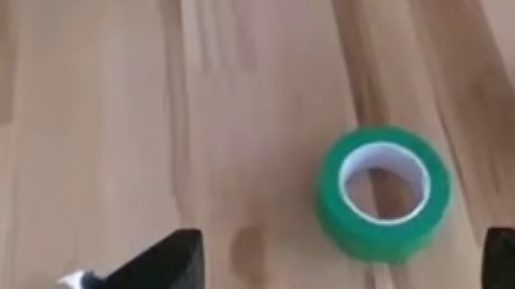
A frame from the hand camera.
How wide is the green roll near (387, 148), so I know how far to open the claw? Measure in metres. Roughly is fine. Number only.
0.06
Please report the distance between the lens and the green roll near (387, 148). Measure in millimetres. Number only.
332
